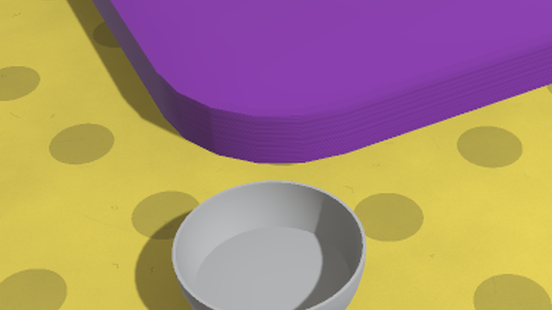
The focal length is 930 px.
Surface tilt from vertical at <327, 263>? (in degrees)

90 deg

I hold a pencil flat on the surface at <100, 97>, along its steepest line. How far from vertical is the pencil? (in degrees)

90 deg

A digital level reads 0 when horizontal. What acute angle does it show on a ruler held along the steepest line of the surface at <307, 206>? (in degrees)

78 deg

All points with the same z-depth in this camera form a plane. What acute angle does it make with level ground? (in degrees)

50 deg

